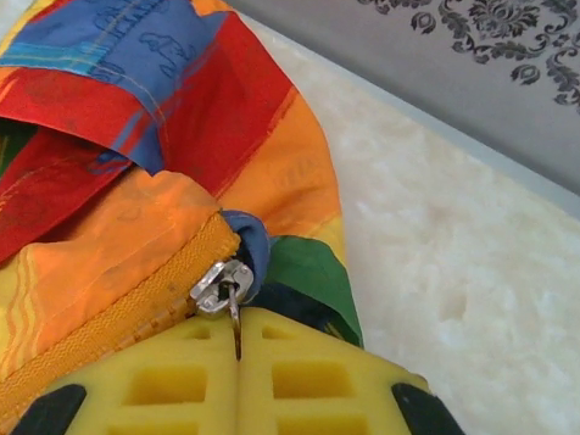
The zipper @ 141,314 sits 0.7 inches from the gripper's fingertips.
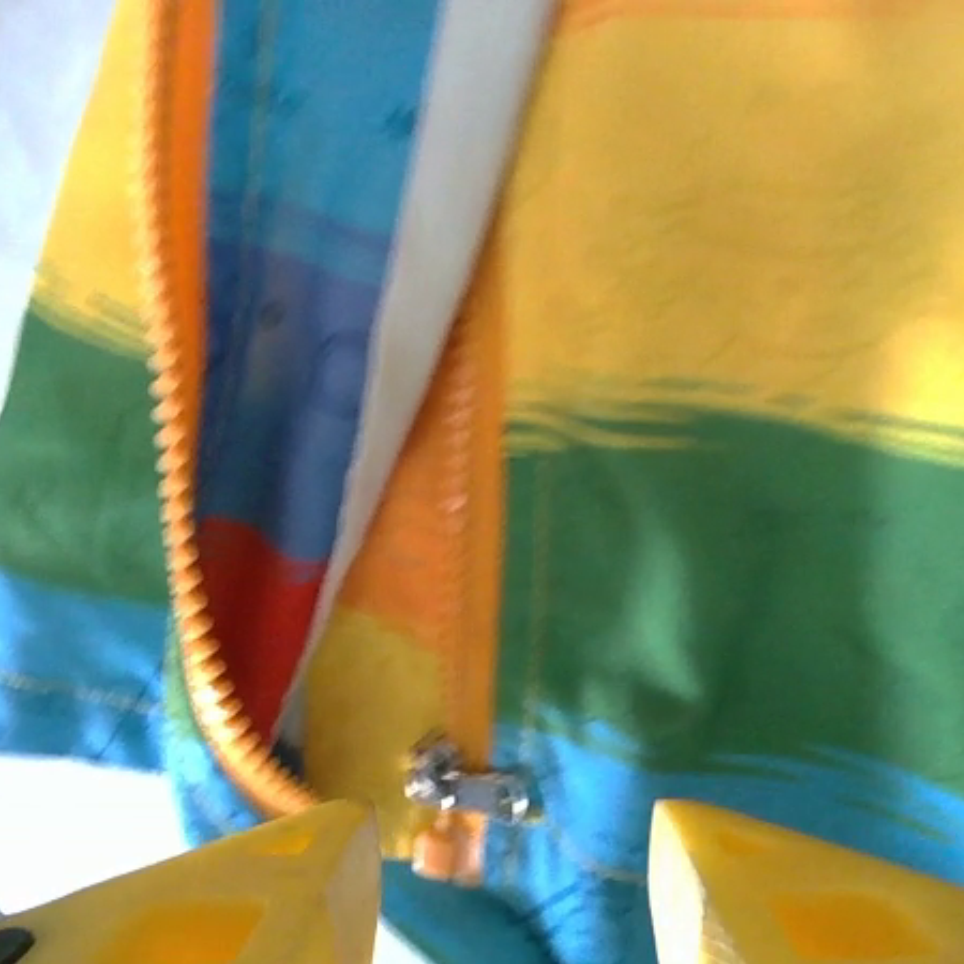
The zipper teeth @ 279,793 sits 2.0 inches from the gripper's fingertips.
